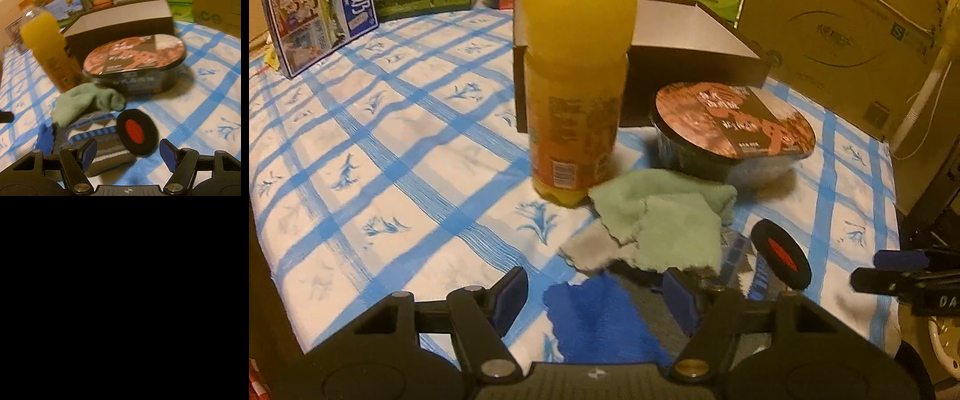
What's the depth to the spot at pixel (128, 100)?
approximately 340 mm
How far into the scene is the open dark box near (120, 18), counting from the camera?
approximately 574 mm
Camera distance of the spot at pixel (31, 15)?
approximately 270 mm
